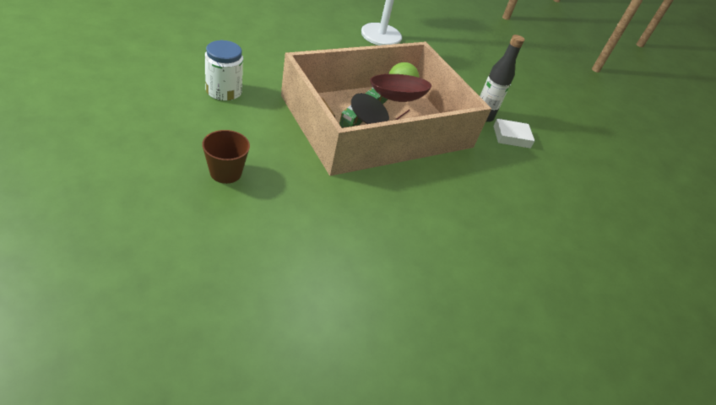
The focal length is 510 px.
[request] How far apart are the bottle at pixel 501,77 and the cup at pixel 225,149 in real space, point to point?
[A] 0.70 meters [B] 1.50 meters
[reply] A
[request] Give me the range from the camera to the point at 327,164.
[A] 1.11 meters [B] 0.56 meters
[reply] A
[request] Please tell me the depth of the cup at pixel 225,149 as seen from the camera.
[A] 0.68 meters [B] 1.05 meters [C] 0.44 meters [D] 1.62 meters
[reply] B
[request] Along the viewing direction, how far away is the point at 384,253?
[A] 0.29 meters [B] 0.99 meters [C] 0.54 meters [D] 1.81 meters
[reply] B
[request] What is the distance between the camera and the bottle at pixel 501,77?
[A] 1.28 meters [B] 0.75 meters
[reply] A
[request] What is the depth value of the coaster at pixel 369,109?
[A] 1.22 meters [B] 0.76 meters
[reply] A
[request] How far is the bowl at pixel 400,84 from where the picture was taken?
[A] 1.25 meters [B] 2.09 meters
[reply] A
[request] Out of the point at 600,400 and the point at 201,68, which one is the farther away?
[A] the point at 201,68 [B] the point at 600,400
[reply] A
